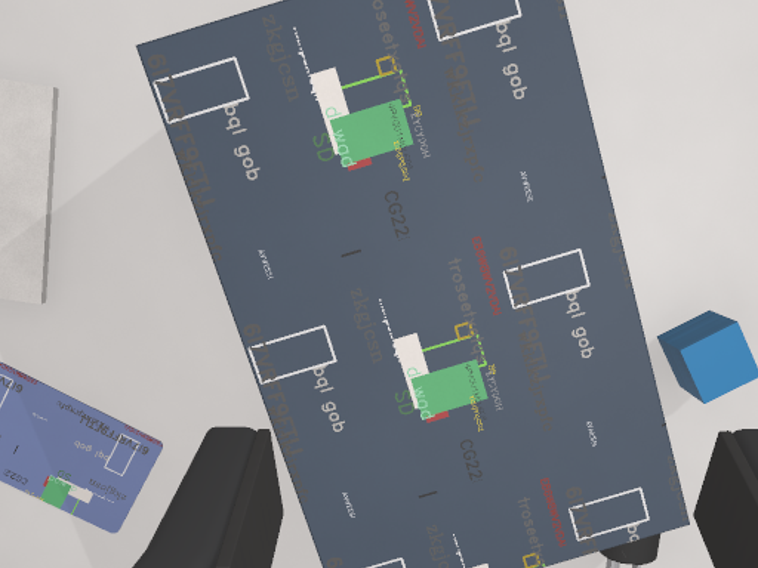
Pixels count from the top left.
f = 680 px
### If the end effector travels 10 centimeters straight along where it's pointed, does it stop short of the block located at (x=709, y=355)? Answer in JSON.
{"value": true}

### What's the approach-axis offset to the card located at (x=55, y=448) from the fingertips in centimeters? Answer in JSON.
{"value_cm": 15.7}

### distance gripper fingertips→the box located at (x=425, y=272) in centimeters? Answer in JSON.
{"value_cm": 11.9}

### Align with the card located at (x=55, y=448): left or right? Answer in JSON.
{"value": "left"}

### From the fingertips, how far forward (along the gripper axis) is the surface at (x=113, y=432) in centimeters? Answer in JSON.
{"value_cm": 16.1}

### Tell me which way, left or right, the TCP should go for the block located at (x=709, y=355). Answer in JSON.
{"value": "right"}

